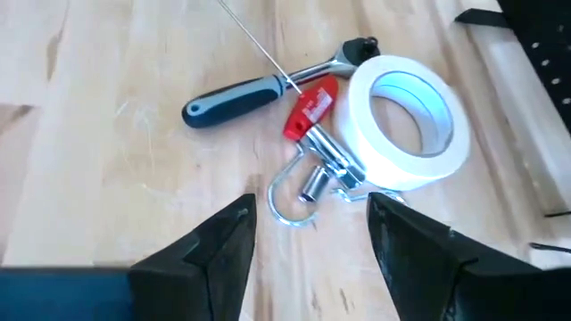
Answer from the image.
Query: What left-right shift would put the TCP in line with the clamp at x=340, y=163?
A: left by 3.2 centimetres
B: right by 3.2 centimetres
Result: B
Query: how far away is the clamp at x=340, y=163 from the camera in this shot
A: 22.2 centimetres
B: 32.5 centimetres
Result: A
